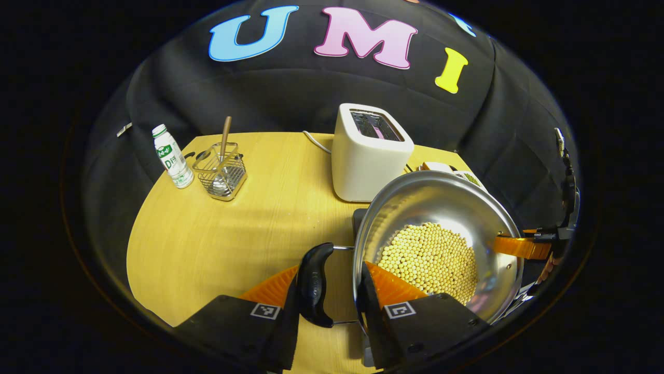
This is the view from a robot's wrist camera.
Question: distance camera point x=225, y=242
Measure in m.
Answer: 0.258 m

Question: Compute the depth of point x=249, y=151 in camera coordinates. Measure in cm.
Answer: 45.6 cm

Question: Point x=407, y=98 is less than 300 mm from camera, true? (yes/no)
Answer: no

